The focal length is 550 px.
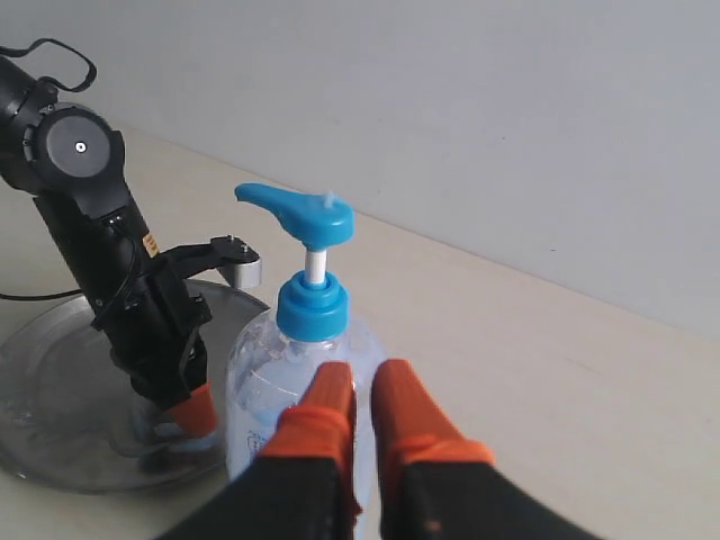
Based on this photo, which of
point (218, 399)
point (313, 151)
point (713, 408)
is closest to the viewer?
point (218, 399)

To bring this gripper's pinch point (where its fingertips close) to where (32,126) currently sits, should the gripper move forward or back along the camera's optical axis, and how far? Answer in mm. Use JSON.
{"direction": "forward", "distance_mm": 198}

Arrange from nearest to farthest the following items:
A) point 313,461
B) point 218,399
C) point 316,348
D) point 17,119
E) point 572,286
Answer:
point 313,461
point 316,348
point 17,119
point 218,399
point 572,286

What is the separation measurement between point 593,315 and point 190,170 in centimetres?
62.2

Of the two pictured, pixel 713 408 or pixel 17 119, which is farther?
pixel 713 408

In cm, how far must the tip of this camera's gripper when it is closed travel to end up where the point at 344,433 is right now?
2.6

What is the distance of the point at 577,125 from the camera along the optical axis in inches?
24.08

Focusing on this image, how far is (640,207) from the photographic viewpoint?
0.614m

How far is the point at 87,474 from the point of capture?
0.413 m

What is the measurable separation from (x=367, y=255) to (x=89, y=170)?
1.408ft

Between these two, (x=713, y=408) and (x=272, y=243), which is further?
(x=272, y=243)

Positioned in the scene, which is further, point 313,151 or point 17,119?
point 313,151

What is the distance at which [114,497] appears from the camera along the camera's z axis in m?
0.404

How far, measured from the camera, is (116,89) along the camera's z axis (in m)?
0.985

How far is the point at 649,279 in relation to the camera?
0.644 meters

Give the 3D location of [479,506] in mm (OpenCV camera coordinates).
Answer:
(14, 31, 67)

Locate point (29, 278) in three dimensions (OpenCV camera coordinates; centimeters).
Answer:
(-35.7, 3.3, 60.8)

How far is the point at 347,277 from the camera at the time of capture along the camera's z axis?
2.215 ft

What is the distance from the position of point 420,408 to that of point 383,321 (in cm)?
51.7

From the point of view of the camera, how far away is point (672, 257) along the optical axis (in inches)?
24.41

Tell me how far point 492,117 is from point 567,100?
0.086 meters

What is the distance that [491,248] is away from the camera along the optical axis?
2.407 feet

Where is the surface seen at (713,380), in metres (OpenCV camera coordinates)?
(0.369, 0.137, 0.581)

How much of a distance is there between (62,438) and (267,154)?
530 mm

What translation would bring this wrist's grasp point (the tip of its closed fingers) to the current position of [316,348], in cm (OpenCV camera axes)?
(-2.2, 1.5, 15.2)

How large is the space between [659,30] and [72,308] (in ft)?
2.070

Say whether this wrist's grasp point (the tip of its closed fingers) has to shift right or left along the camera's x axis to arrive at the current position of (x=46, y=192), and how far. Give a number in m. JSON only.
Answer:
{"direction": "left", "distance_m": 0.189}
